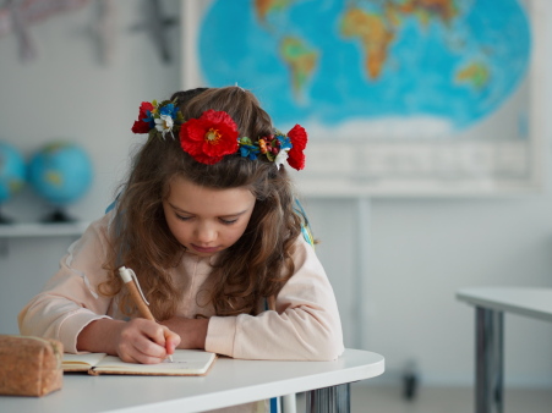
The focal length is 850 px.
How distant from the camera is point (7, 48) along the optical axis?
4017 millimetres

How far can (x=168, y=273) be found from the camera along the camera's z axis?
1447 millimetres

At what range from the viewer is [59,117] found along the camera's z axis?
4.01 metres

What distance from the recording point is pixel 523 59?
375cm

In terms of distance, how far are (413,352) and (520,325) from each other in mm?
520

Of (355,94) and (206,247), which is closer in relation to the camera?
(206,247)

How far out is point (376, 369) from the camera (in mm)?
1225

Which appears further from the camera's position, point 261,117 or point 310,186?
point 310,186

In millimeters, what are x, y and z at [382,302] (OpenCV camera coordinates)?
(495, 447, 3939)

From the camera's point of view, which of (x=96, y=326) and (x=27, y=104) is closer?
(x=96, y=326)

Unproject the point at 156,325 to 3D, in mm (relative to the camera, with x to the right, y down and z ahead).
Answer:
(-168, 167, 1199)

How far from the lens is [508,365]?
391 cm

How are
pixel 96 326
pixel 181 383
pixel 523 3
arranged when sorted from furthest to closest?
pixel 523 3 > pixel 96 326 > pixel 181 383

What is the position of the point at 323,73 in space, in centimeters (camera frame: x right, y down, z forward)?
(21, -59, 379)

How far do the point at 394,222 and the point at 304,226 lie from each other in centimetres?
246

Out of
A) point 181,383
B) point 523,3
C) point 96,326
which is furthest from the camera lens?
point 523,3

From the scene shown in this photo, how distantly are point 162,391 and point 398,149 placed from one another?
2.85 metres

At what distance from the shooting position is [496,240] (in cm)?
391

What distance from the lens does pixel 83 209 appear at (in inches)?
158

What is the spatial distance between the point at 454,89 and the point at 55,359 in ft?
9.95

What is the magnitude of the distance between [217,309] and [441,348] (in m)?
2.67

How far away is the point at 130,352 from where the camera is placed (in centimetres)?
118

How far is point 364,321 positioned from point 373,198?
0.57 m
